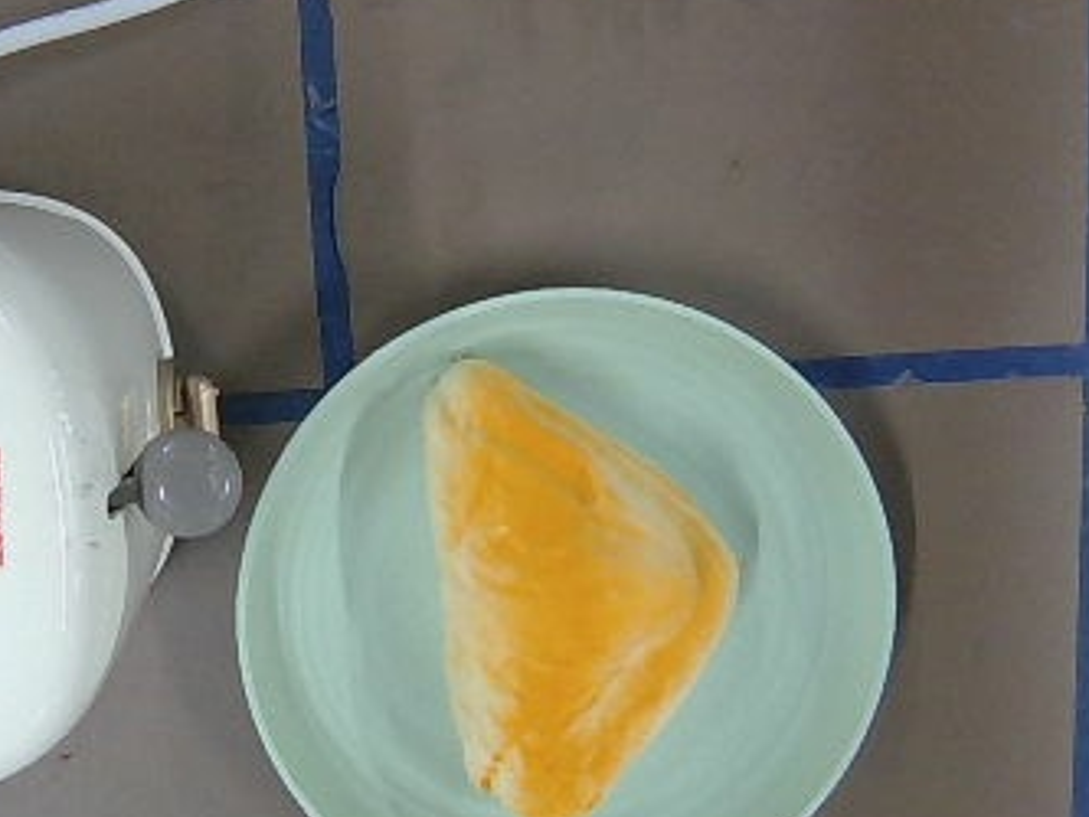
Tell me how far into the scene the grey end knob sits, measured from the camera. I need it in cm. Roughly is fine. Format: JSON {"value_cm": 33}
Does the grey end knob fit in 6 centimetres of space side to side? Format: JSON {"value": true}
